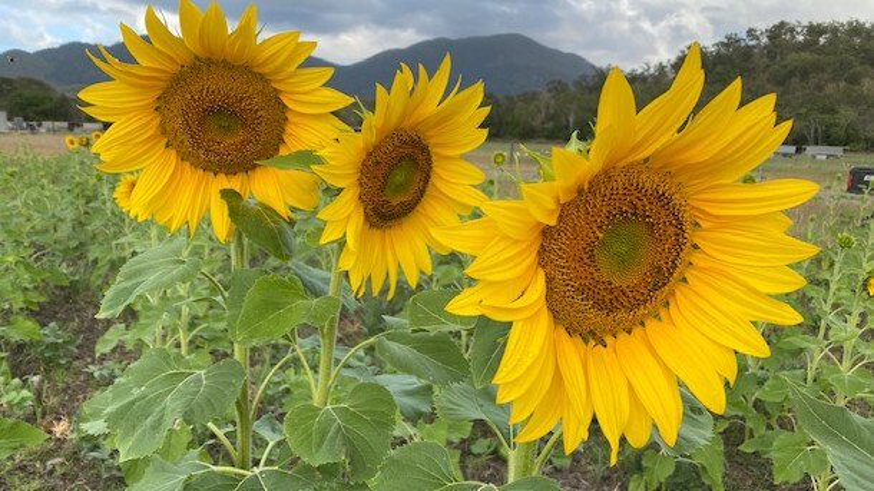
Taking its longest dimension, the sunflower at 636,265 measures about 24.7 cm.
The physical width of the sunflower center disc at 615,252 comes out to 10.8 cm.
